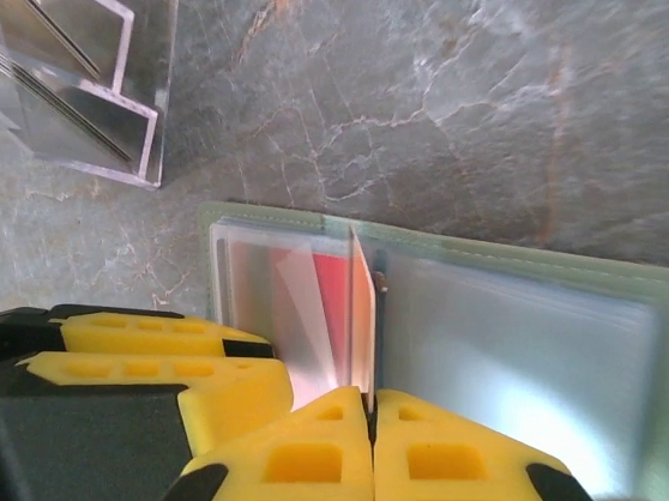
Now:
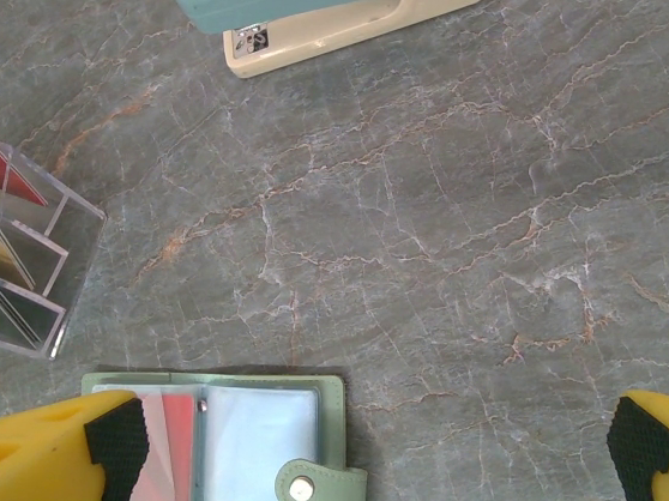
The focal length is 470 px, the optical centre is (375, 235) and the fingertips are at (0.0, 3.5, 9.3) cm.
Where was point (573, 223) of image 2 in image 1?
out of view
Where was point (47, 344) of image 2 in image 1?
[144, 165]
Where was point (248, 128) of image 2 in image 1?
out of view
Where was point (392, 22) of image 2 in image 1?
out of view
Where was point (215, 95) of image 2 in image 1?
out of view
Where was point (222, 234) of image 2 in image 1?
out of view
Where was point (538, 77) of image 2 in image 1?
out of view
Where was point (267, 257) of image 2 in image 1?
out of view
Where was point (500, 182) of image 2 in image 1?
out of view
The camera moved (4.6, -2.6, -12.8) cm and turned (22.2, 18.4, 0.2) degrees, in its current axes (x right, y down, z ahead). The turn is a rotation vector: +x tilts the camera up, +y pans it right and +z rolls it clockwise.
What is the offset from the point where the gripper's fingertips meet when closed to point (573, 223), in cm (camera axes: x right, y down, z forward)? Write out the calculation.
In image 1: out of view, so can't triangulate
Estimated depth ≈ 20.5 cm
Right of the camera = (x − centre x) × depth ÷ focal length = (573 − 375) × 20.5 ÷ 470 = 8.6 cm
Down from the camera = (y − centre y) × depth ÷ focal length = (223 − 235) × 20.5 ÷ 470 = -0.5 cm
From the fingertips = (right, down, depth) − fingertips = (8.6, -0.5, 20.5) − (0.0, 3.5, 9.3) = (8.6, -4.0, 11.2) cm
Between the fingers? no
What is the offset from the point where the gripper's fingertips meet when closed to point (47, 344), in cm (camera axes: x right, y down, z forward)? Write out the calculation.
In image 1: (144, 165)
Lens distortion: small
Corrected for the turn = (144, 165) rotated by (-22.2, -18.4, -0.2) degrees = (-97, 359)
Disparity in x = -97 − 47 = -144 px
Pixels from centre = -97 − 375 = -472 px
Depth = (focal length × move right − pixels from centre × move ahead) ÷ disparity = (470 × 4.6 − (-472) × (-12.8)) ÷ (-144) = (2162 − 6041.6) ÷ (-144) = -3879.6 ÷ (-144) = 26.9 cm
Right of the camera ≈ -19.0 cm
Down from the camera ≈ 6.3 cm
From the fingertips = (right, down, depth) − fingertips = (-19.0, 6.3, 26.9) − (0.0, 3.5, 9.3) = (-19.0, 2.8, 17.6) cm
Between the fingers? no
